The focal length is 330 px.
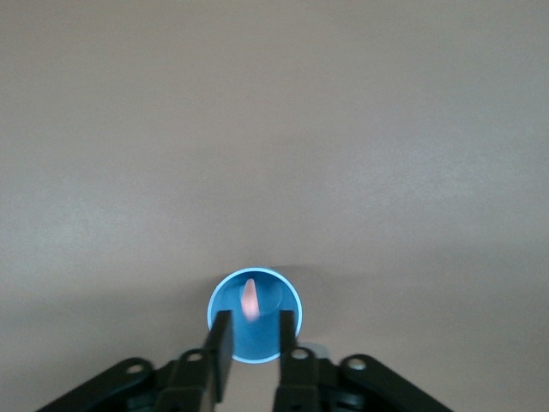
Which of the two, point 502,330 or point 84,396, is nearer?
point 84,396

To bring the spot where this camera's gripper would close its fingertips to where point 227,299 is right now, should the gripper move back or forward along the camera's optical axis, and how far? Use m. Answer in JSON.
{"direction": "forward", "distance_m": 0.176}

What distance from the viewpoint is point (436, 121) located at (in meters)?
0.395

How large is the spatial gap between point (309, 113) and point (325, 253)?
16.7cm

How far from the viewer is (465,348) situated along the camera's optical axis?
1.224 ft

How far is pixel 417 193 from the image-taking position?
389mm

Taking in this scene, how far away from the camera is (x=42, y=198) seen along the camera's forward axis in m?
0.387

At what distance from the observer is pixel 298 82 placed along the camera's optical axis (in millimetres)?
400

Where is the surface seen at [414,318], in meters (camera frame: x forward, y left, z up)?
(0.377, -0.158, -0.126)

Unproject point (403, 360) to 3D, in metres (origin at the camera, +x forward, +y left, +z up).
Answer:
(0.373, -0.144, -0.173)

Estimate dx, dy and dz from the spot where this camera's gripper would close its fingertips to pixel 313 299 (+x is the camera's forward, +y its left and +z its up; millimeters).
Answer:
(216, -53, -46)

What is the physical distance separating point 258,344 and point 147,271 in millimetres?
158

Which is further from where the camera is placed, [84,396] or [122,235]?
[122,235]

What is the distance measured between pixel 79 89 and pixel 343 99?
319mm

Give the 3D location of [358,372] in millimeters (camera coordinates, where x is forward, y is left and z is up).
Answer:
(104, -26, -52)

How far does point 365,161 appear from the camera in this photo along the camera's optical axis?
0.392 metres

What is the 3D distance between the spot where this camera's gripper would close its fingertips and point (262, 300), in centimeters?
20.8

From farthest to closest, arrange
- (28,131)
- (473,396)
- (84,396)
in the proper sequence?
(28,131), (473,396), (84,396)

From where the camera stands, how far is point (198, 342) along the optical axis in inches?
14.65

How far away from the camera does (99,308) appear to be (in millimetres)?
377

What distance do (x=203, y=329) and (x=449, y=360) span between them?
0.918ft

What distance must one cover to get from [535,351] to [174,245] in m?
0.427

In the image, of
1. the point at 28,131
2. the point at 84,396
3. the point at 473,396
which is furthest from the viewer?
the point at 28,131

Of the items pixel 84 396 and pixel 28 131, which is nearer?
pixel 84 396

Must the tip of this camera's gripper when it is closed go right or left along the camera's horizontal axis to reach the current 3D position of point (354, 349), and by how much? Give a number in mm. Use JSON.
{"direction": "right", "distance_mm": 99}

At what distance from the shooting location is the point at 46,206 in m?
0.386

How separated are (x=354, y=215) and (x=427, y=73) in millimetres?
196
